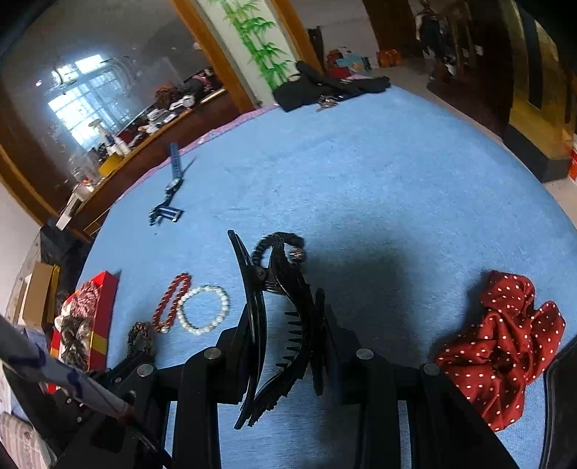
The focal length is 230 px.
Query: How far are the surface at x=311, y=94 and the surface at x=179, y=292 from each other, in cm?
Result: Approximately 44.8 cm.
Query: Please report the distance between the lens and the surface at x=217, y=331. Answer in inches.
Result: Maybe 7.1 in.
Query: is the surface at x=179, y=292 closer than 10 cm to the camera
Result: No
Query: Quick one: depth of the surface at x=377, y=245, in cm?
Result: Approximately 17.7 cm.
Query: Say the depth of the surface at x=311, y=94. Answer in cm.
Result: Around 42.0 cm.
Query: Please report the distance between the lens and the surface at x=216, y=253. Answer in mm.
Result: The surface at x=216, y=253 sits about 244 mm away.
